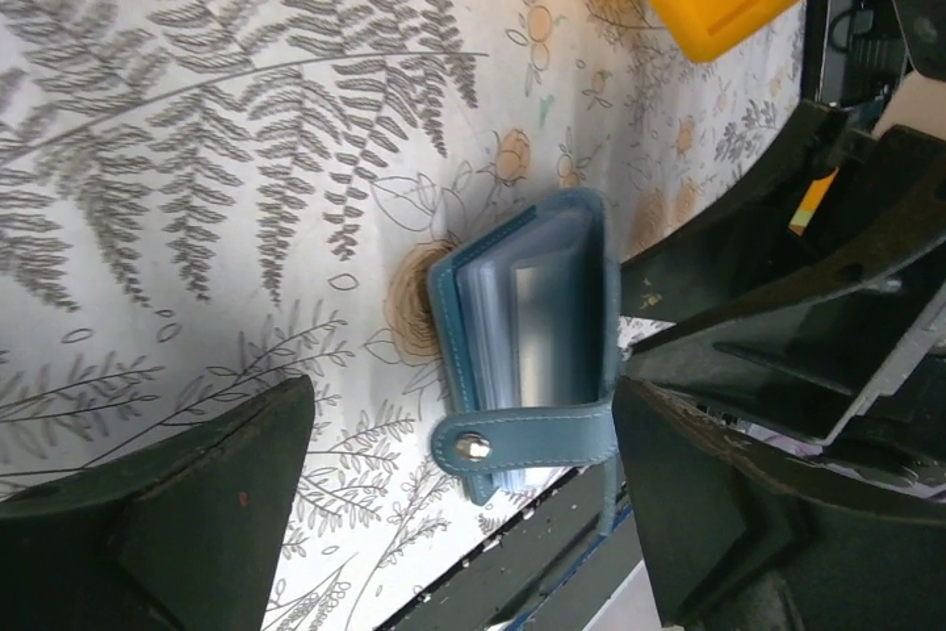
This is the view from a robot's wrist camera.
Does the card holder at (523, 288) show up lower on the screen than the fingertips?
no
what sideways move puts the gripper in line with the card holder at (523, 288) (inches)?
right: 0.7 inches
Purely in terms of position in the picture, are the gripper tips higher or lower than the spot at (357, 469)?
higher
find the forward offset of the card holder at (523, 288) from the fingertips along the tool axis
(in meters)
around 0.043 meters
